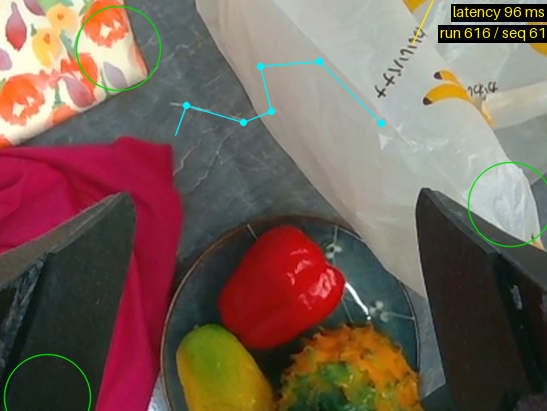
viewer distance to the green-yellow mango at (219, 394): 14.8 inches
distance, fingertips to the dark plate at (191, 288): 12.4 inches
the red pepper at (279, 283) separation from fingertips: 10.5 inches
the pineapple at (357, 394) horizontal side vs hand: right
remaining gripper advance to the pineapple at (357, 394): 0.6 inches
